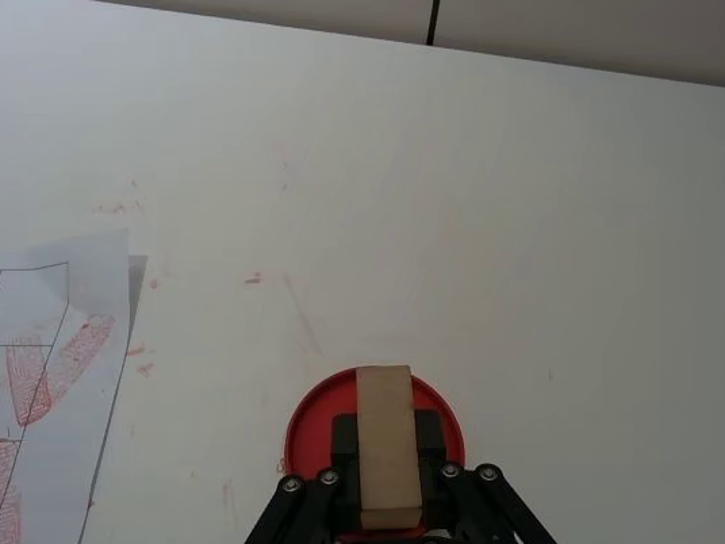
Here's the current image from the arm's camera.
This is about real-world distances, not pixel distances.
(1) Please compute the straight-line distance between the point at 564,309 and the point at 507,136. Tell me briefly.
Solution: Roughly 0.13m in a straight line.
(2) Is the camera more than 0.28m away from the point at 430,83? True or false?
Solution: true
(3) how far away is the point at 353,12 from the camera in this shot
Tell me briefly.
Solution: Approximately 0.39m.
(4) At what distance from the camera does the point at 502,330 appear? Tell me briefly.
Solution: 0.24m, roughly.
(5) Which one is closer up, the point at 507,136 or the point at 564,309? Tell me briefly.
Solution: The point at 564,309, by the look of it.
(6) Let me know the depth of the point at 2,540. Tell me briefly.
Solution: 0.18m from the camera.
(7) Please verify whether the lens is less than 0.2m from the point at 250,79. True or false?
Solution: false
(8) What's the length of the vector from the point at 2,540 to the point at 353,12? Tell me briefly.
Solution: Roughly 0.37m in a straight line.
